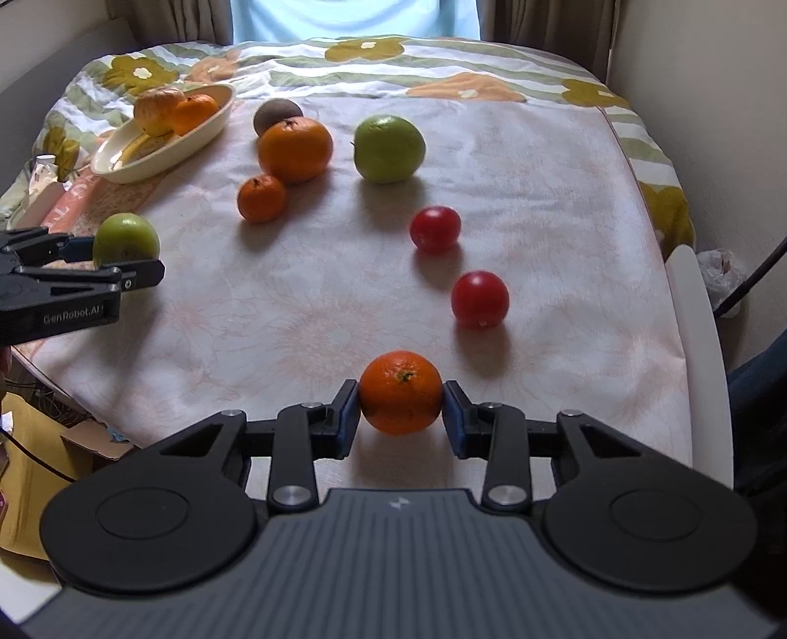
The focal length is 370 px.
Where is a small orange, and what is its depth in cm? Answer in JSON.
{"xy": [401, 392], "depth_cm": 12.5}
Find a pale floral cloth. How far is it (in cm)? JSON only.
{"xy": [305, 305], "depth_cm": 21.0}
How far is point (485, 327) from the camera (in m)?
0.187
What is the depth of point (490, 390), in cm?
17.7
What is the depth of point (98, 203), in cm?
30.0
